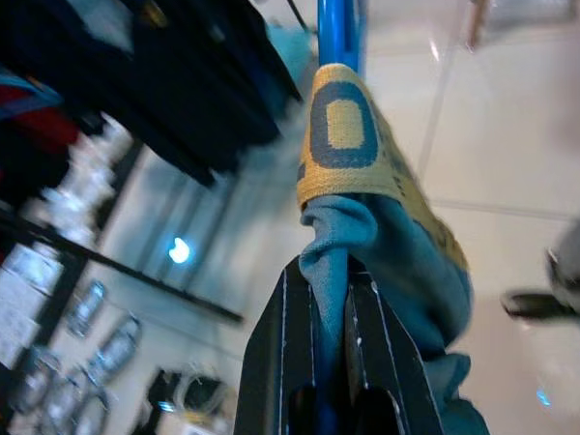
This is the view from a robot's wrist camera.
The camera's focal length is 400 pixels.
point x=344, y=233 distance to camera (millimeters)	90
measured depth of point x=174, y=50 (millimeters)	917
point x=563, y=152 camera depth (millimeters)	926
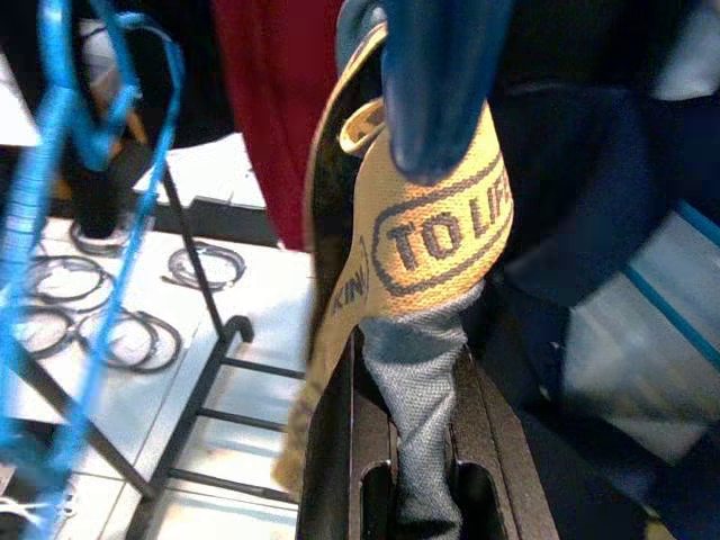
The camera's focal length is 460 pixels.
point x=683, y=314 distance to camera (millimeters)	279
measured depth of point x=250, y=277 (millimeters)	1139
point x=500, y=461 camera depth (millimeters)	68
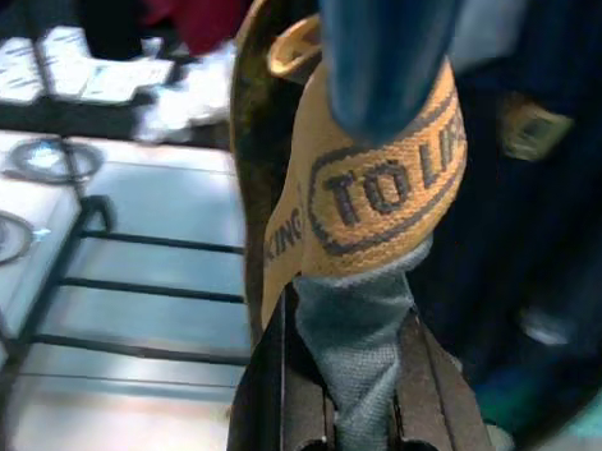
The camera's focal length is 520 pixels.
point x=182, y=345 distance to camera (millimeters)	863
measured depth of point x=571, y=104 (millimeters)	373
point x=92, y=368 camera depth (millimeters)	820
